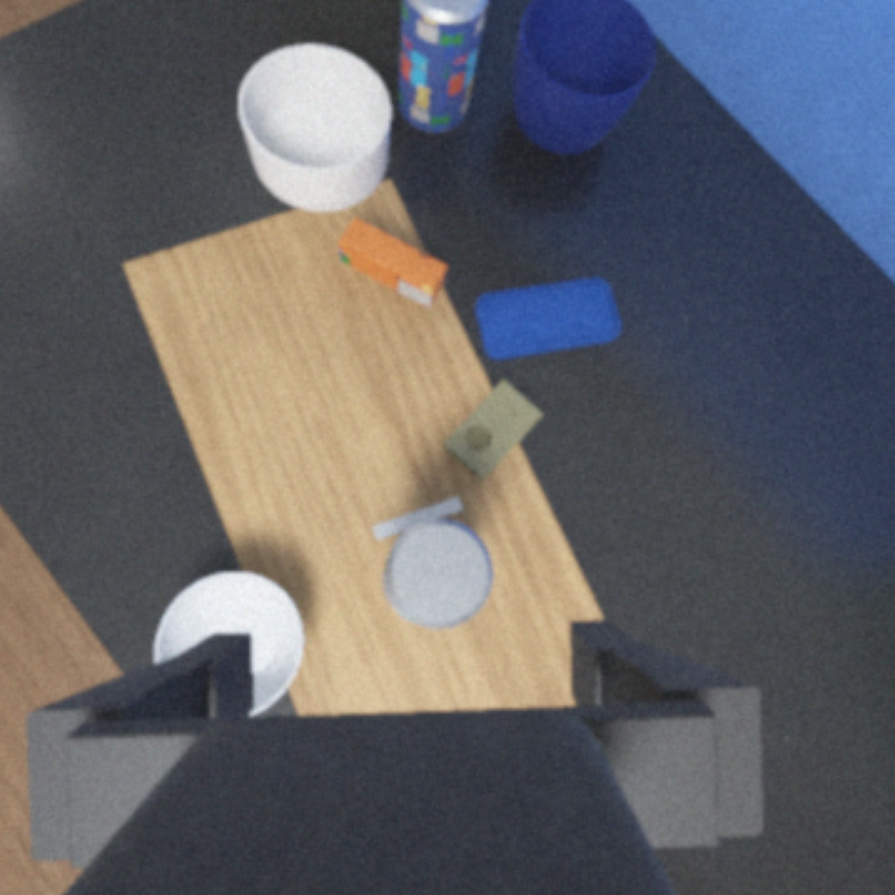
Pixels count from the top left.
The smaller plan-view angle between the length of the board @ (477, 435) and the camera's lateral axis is 48 deg.
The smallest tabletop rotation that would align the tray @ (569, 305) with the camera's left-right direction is 12 deg.
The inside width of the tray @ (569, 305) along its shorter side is 5.6 cm.
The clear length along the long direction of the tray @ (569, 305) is 12.2 cm.
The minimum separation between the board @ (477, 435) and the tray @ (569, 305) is 2.3 cm.
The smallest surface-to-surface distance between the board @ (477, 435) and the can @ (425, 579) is 6.0 cm.
